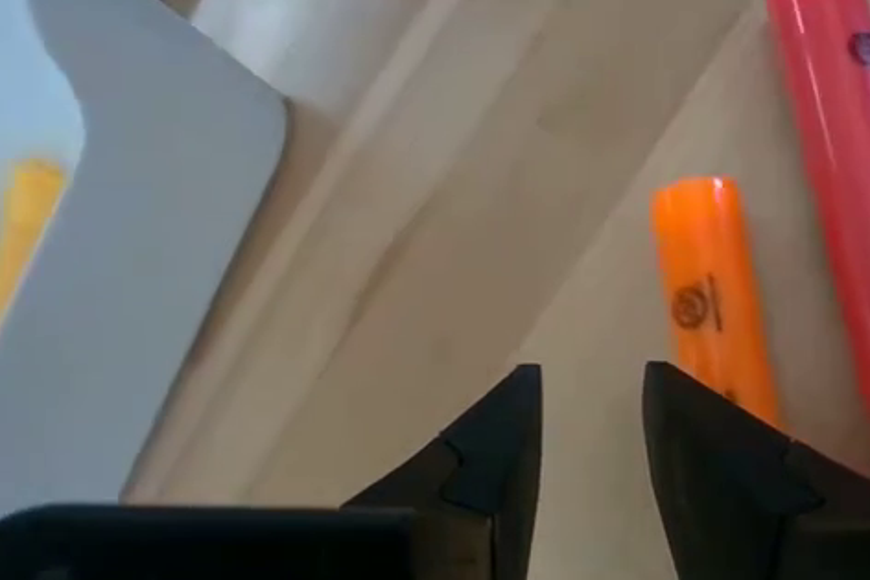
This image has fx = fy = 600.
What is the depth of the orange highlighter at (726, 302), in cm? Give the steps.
Physical size ≈ 1.8 cm
Opposite edges: (669, 314), (760, 296)
Apparent size = √((760 − 669)² + (314 − 296)²) = 93 px
Distance = focal length × physical size ÷ apparent size = 600 × 1.8 ÷ 93 = 11.6 cm
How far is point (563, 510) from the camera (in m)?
0.14
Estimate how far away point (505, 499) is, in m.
0.07
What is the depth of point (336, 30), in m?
0.20
